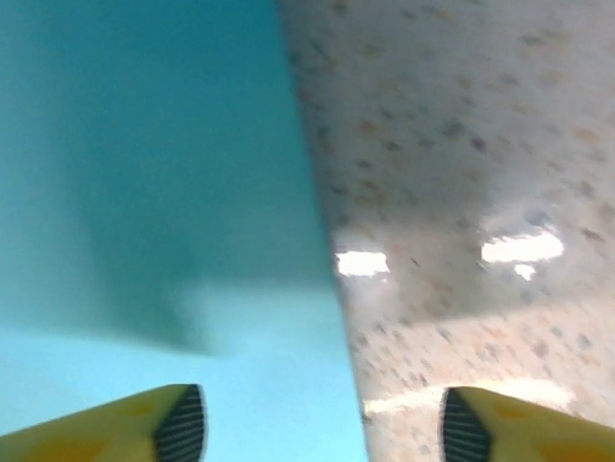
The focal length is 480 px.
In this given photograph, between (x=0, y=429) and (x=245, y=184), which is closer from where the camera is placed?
(x=245, y=184)

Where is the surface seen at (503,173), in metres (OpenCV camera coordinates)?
(0.037, -0.011, 0.089)

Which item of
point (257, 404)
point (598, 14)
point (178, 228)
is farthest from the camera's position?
point (257, 404)

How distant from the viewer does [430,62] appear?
0.080 meters

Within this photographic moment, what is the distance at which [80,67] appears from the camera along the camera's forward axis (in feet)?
0.269

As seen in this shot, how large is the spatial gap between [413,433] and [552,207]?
2.69 inches

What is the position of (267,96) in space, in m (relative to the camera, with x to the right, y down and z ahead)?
(-0.007, -0.024, 0.084)

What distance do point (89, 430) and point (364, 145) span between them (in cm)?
6.5

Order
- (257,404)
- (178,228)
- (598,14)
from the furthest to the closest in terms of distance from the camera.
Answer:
1. (257,404)
2. (178,228)
3. (598,14)

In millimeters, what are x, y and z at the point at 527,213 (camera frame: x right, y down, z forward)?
(44, -3, 93)

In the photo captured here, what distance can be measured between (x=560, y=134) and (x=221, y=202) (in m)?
0.065

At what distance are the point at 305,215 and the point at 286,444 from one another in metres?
0.068

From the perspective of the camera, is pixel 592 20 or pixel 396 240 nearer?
pixel 592 20

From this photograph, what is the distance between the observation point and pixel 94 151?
0.089m

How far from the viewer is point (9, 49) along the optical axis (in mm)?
81

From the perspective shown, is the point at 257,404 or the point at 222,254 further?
the point at 257,404

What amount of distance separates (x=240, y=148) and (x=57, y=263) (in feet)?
0.158

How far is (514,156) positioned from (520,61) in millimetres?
17

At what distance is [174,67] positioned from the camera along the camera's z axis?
8.2cm

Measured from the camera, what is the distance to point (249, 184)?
3.60 inches

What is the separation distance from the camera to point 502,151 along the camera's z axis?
8.7 centimetres

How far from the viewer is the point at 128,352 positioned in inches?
4.41

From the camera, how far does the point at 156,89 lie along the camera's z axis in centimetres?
8.3
